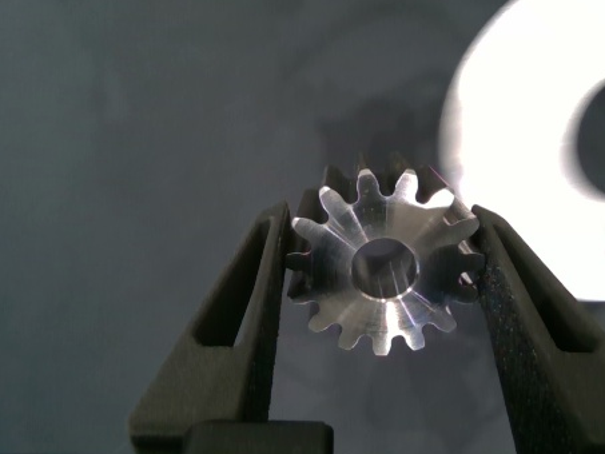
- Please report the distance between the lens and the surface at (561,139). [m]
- 0.169 meters
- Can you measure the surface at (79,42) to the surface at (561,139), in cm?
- 20.7 centimeters
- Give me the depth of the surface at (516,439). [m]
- 0.086 meters
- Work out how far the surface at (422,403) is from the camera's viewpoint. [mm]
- 210 millimeters
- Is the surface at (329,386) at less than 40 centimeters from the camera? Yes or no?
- yes
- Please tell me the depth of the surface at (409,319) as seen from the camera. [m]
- 0.109 meters
